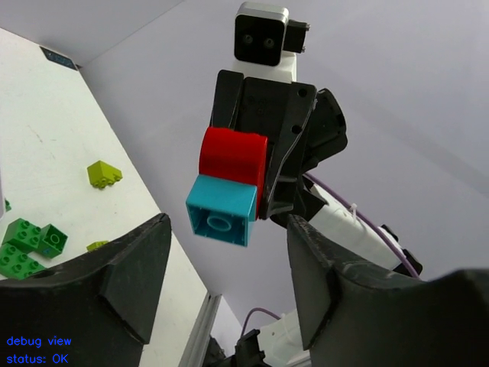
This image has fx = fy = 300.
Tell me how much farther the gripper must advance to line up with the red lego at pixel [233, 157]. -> 23 mm.
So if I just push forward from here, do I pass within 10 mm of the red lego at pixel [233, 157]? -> No.
